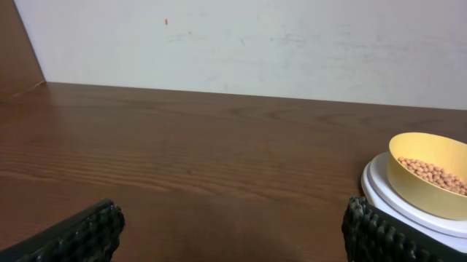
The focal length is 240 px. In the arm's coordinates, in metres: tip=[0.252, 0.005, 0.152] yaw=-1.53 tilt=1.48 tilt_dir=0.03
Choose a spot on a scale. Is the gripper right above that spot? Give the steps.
Scale: pixel (443, 229)
Going straight down, the gripper lands: below the picture
Gap right in the picture: about 0.228 m
Gap up in the picture: about 0.095 m
Picture right, in the arm's axes = (cos(yaw), sin(yaw)) = (cos(-1.53), sin(-1.53)) = (0.041, -0.999)
Picture up, in the arm's axes = (-sin(yaw), cos(yaw)) = (0.999, 0.041)
Move = gap right * picture right + gap up * picture up = 0.228 * (0.041, -0.999) + 0.095 * (0.999, 0.041) = (0.104, -0.224) m
Goal = tip + move = (0.252, 0.005) + (0.104, -0.224) = (0.356, -0.219) m
Length of the move = sqrt(0.104^2 + (-0.224)^2) = 0.247 m
Lined up (within 0.02 m)? 0.247 >= 0.02, so no
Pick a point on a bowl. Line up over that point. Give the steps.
Bowl: pixel (428, 148)
Going straight down, the gripper lands: below the picture
Gap right in the picture: about 0.266 m
Gap up in the picture: about 0.194 m
Picture right, in the arm's axes = (cos(yaw), sin(yaw)) = (cos(-1.53), sin(-1.53)) = (0.041, -0.999)
Picture up, in the arm's axes = (-sin(yaw), cos(yaw)) = (0.999, 0.041)
Move = gap right * picture right + gap up * picture up = 0.266 * (0.041, -0.999) + 0.194 * (0.999, 0.041) = (0.205, -0.258) m
Goal = tip + move = (0.252, 0.005) + (0.205, -0.258) = (0.457, -0.253) m
Length of the move = sqrt(0.205^2 + (-0.258)^2) = 0.330 m
Lined up to begin with (within 0.02 m)? 0.330 >= 0.02, so no
